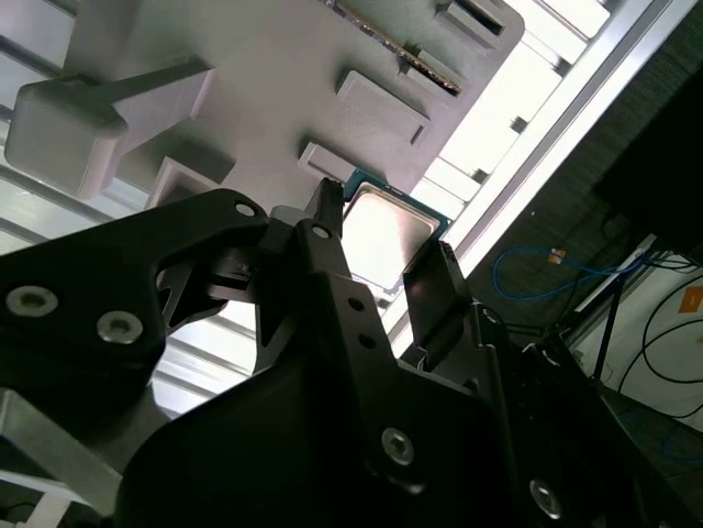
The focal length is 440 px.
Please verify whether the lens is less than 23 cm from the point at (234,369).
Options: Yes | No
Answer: No
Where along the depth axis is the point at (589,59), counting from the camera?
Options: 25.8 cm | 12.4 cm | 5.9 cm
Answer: 25.8 cm
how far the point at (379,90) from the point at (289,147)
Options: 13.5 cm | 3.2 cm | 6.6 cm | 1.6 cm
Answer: 6.6 cm
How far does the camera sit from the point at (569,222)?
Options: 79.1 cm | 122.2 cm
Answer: 122.2 cm
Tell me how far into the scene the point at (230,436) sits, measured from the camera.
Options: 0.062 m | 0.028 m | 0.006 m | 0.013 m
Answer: 0.062 m
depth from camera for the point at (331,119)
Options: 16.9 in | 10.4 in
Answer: 10.4 in
